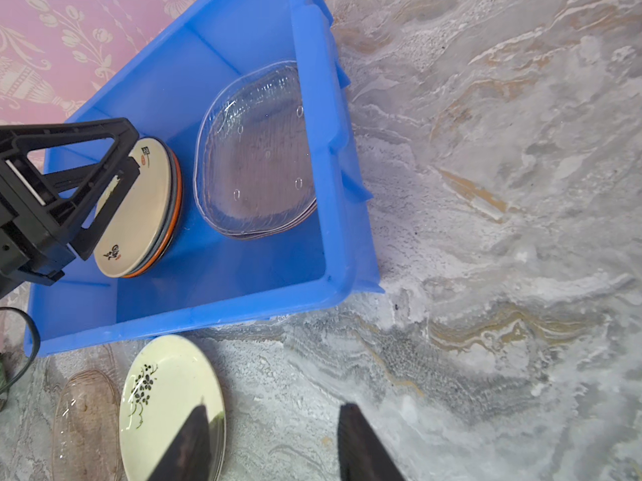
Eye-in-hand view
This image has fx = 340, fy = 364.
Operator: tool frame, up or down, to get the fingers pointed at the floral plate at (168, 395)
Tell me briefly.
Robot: Go down.
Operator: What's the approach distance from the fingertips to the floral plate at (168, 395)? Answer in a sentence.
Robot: Measured along the approach axis, the fingertips are short of the floral plate at (168, 395) by 0.179 m.
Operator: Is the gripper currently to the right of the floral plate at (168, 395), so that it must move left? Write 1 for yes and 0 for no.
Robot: 1
